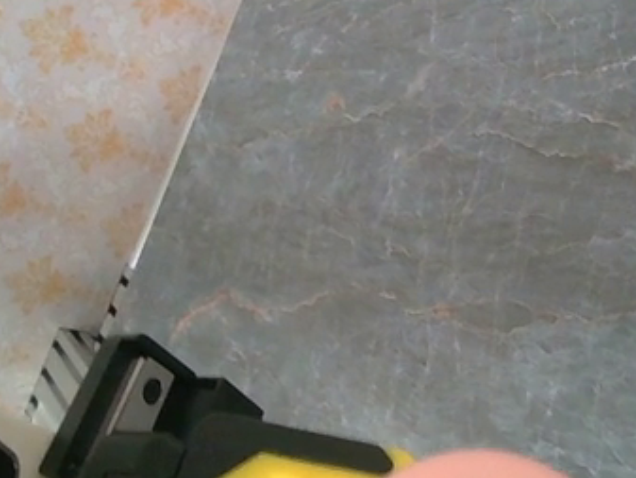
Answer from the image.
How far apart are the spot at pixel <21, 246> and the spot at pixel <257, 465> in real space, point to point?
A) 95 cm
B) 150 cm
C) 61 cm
C
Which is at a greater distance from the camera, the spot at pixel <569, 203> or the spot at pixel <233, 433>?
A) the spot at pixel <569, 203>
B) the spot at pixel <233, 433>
A
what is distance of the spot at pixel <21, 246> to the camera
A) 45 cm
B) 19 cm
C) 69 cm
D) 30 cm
C
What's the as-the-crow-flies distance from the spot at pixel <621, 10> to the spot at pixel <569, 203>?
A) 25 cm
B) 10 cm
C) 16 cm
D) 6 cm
B
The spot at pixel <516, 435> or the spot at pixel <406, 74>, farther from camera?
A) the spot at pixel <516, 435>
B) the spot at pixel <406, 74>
B
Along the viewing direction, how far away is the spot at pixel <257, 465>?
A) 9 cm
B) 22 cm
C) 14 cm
C
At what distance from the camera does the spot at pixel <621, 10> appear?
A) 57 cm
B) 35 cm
B
